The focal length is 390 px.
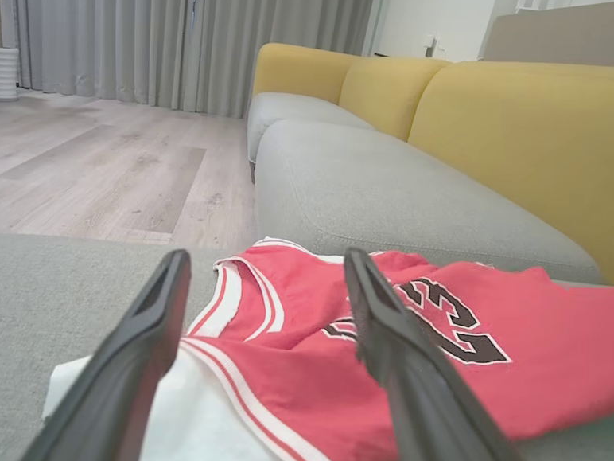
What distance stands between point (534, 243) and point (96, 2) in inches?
141.68

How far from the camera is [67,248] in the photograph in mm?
357

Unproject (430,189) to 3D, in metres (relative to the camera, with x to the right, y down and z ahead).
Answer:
(0.247, -0.082, 0.815)

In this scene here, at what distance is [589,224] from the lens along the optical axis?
0.807 metres

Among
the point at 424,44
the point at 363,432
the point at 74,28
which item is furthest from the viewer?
the point at 74,28

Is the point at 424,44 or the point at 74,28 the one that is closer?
the point at 424,44

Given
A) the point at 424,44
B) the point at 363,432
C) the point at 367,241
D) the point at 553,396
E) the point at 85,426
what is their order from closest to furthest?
the point at 85,426
the point at 363,432
the point at 553,396
the point at 367,241
the point at 424,44

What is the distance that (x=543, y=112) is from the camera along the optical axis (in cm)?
97.4

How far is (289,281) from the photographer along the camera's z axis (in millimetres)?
354

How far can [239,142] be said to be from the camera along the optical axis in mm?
2521

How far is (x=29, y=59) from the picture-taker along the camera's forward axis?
2978 millimetres

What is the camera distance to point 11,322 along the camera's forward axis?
9.65 inches

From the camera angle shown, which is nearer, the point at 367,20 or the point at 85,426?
the point at 85,426

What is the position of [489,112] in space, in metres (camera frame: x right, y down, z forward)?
(0.522, -0.339, 1.172)

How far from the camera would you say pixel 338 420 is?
208 millimetres

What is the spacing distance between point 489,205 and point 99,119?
8.157 feet

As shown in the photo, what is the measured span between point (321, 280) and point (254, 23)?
3.408 meters

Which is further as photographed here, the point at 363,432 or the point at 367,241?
the point at 367,241

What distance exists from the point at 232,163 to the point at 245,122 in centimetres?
138.9

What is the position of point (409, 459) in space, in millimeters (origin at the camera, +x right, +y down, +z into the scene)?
(18, 40, 69)

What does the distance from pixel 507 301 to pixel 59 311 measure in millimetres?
367

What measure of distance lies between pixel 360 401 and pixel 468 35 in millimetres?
2067

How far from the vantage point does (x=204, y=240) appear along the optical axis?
3.949 feet
